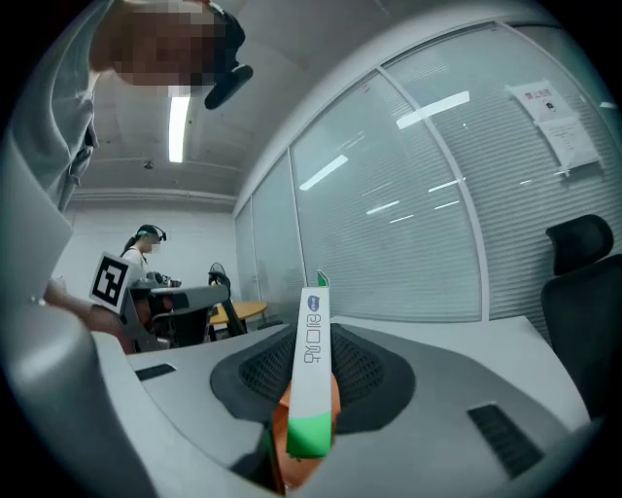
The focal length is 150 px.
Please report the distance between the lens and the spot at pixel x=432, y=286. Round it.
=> I'd say 0.57 m.
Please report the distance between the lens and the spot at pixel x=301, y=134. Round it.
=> I'd say 1.31 m.
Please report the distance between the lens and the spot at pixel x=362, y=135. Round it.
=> I'd say 0.82 m.
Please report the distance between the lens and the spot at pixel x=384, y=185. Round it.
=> I'd say 0.75 m.
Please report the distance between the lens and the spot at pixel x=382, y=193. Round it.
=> I'd say 0.76 m.
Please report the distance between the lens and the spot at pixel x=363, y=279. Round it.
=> I'd say 0.85 m.
